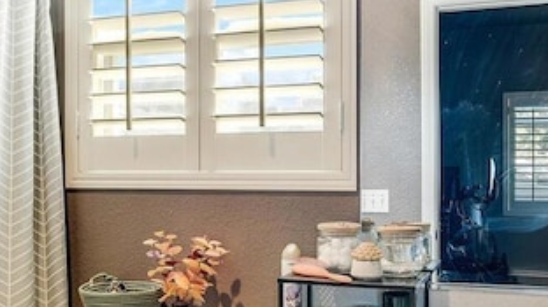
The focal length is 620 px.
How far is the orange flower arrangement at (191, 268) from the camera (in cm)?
184.2
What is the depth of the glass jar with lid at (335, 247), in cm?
162.0
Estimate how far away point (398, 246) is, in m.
1.56
